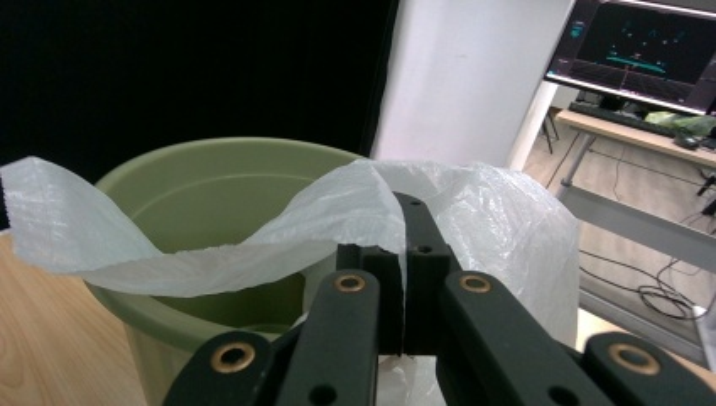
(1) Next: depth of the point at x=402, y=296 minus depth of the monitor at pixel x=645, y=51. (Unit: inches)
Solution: Around -53.8 inches.
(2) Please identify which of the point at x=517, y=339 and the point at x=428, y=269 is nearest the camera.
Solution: The point at x=517, y=339.
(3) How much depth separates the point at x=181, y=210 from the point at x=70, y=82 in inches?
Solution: Around 28.5 inches.
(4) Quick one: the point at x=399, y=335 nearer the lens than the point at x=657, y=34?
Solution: Yes.
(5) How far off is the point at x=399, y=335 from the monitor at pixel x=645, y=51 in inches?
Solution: Around 74.3 inches.
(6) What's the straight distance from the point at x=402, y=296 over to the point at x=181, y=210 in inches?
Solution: Around 9.2 inches.
